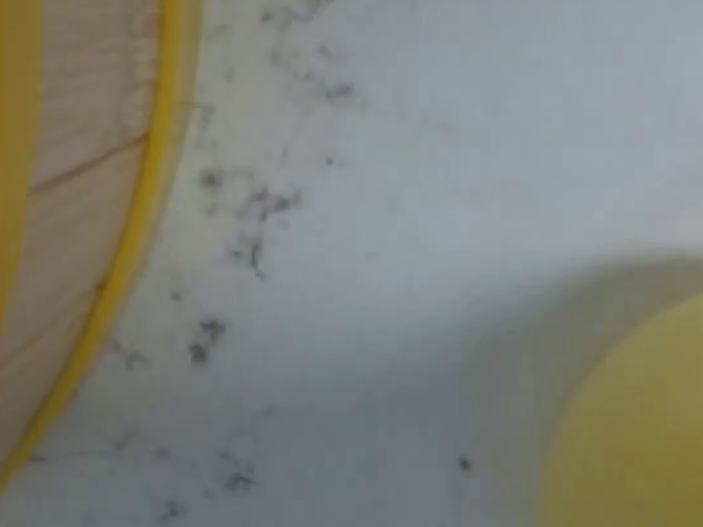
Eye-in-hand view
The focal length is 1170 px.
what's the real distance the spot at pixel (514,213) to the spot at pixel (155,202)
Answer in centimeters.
4.3 centimeters
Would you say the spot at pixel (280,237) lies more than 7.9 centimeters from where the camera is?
yes
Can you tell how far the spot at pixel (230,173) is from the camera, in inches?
5.7 inches
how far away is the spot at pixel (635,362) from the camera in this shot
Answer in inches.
5.2 inches
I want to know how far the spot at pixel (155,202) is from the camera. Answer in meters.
0.134 meters
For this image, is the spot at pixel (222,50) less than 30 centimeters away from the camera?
yes
